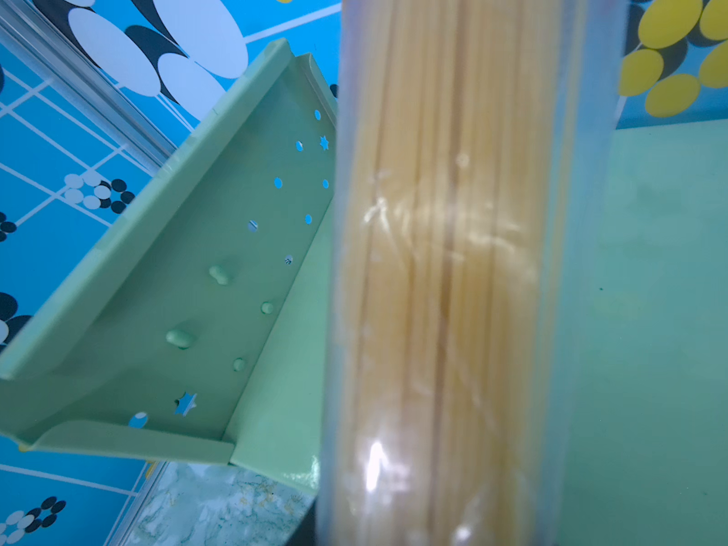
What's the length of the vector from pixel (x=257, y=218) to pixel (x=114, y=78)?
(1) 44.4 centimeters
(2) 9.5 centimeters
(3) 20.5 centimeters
(1)
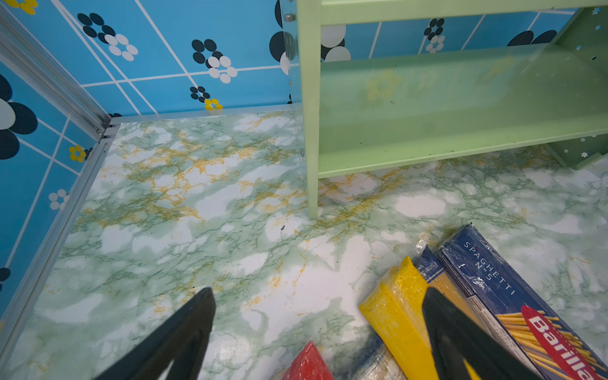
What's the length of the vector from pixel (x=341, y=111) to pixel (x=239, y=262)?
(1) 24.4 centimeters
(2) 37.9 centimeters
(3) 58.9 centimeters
(1)
